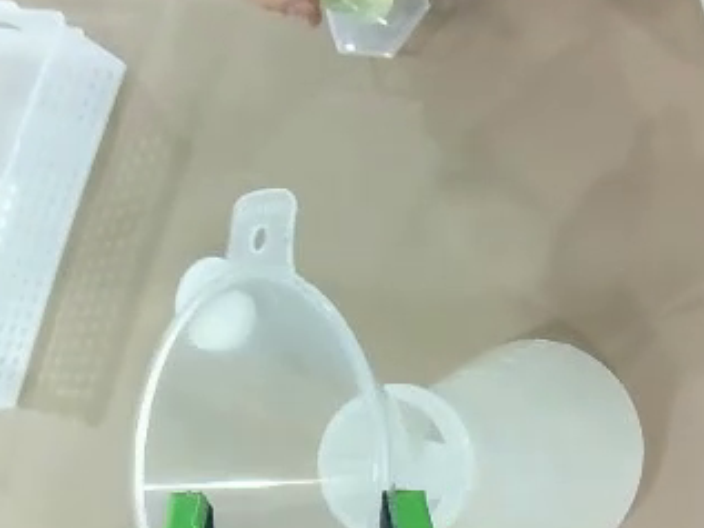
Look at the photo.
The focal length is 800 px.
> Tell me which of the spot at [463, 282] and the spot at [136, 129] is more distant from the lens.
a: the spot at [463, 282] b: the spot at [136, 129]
b
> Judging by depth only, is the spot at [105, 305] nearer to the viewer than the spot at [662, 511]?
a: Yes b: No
b
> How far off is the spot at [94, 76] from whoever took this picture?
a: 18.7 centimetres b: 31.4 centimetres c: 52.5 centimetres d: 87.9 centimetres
c
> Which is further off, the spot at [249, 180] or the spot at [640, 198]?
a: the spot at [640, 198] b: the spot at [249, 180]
b
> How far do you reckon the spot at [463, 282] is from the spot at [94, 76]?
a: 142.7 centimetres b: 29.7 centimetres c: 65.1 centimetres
b
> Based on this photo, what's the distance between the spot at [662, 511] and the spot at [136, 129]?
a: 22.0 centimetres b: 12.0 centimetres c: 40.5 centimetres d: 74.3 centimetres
c
